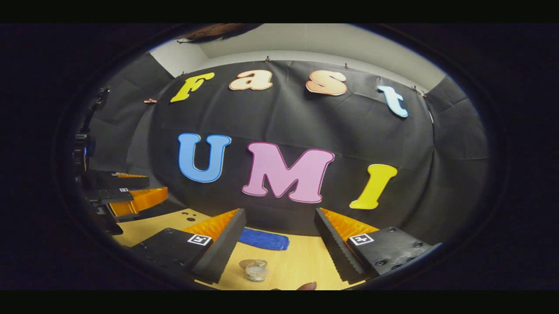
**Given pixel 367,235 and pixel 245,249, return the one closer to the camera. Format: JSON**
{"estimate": "pixel 367,235"}

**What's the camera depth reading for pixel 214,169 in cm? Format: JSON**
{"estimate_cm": 61.3}

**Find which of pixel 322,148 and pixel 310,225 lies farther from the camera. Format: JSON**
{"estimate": "pixel 310,225"}

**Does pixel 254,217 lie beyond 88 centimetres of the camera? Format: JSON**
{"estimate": false}

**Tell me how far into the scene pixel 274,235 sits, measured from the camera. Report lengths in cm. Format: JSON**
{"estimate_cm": 64.9}

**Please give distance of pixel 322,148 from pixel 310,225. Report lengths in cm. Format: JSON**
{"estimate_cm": 45.9}

